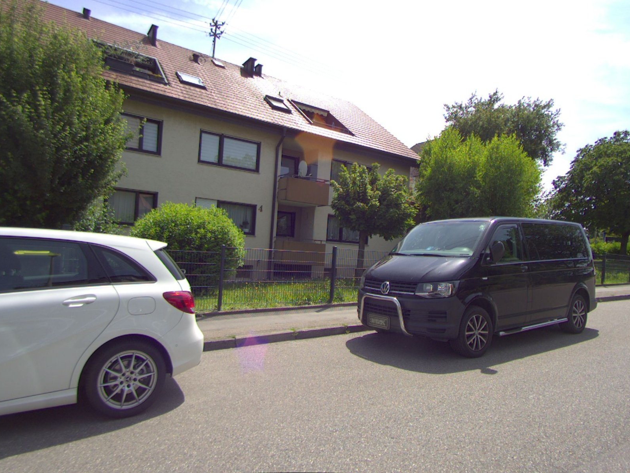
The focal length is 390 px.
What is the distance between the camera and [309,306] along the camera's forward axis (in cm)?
800

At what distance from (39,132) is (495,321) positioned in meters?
7.61

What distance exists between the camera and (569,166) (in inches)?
1254

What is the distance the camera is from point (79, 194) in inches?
286

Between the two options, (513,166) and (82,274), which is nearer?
(82,274)

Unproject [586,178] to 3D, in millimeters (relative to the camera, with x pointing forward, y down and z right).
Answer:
(29274, -4074, 19909)

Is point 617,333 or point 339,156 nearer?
point 617,333

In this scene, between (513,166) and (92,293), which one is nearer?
(92,293)

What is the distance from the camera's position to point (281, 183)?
16.8m

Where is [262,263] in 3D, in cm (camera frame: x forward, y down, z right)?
(1703, 116, -234)

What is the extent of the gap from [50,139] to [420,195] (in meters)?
18.2

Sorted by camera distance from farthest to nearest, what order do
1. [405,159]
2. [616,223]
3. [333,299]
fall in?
[616,223], [405,159], [333,299]

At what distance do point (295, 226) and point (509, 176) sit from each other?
32.0ft

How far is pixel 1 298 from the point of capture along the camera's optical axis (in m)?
2.81

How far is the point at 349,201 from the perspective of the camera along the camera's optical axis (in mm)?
13227

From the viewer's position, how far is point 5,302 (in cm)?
279

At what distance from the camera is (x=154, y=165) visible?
14370 mm

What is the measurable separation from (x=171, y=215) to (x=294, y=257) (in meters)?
7.35

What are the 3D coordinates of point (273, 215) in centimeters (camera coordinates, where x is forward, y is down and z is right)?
(1729, -91, -186)

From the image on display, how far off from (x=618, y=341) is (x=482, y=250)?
2977mm

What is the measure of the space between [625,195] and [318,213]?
22.5 m

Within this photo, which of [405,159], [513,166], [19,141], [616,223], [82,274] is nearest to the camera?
[82,274]

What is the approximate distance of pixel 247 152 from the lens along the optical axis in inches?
661
